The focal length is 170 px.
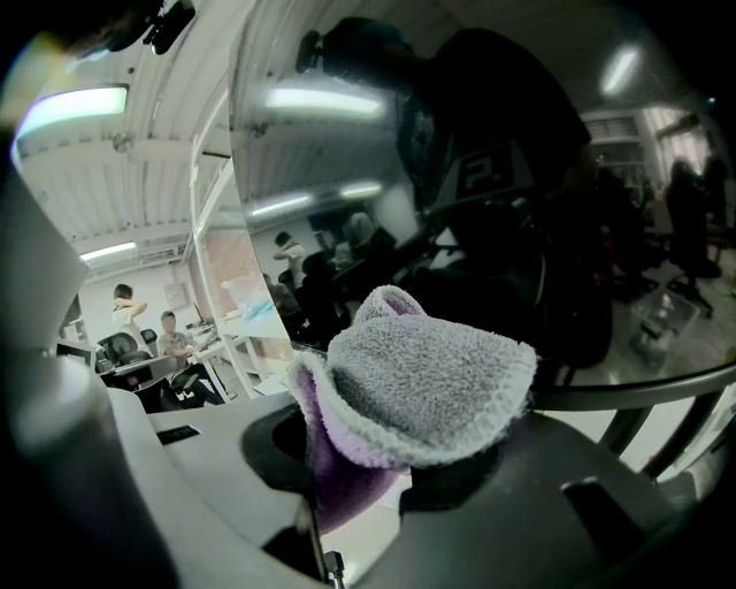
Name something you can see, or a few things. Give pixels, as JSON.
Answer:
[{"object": "cloth", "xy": [426, 380]}]

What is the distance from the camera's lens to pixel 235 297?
0.39m

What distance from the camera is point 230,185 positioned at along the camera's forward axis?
0.37m

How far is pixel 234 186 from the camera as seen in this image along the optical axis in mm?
384
